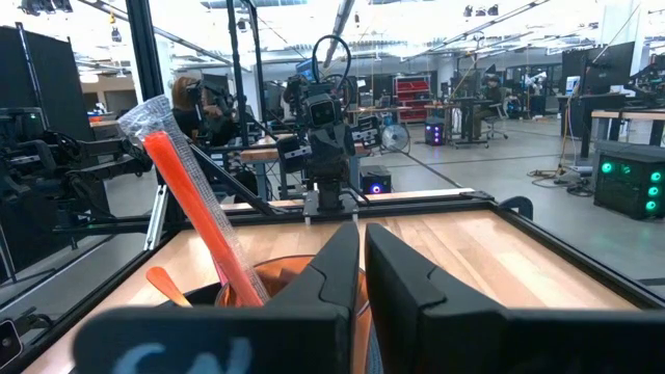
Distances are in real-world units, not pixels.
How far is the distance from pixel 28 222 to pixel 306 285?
10.350ft

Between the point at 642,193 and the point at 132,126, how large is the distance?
347.4 cm

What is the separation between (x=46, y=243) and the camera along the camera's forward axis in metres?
2.495

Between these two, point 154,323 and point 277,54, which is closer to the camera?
point 154,323

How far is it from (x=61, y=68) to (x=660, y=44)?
563.5cm

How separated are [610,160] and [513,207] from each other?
282.8 centimetres

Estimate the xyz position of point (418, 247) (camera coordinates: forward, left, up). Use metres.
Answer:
(0.637, -0.167, -0.121)

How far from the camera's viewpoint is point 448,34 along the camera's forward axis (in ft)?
15.991

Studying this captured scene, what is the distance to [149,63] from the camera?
0.704 meters

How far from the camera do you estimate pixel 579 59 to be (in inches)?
134.38

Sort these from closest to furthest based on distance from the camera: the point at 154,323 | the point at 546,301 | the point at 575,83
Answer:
the point at 154,323 → the point at 546,301 → the point at 575,83

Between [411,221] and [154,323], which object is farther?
[411,221]

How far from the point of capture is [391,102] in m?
5.118

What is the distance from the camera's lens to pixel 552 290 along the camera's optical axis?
1.542ft

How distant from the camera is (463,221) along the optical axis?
743 millimetres

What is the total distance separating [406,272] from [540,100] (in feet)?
20.031

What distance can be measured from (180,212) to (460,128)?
509.1 centimetres

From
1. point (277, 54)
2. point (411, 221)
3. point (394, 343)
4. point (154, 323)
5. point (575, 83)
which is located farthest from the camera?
point (277, 54)

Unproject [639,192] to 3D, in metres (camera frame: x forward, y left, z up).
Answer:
(2.563, -2.393, -0.068)

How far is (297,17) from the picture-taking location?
4396 millimetres

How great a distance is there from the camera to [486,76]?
5092mm

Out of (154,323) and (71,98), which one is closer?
(154,323)

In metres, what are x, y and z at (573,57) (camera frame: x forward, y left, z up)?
(3.495, -2.560, 1.334)
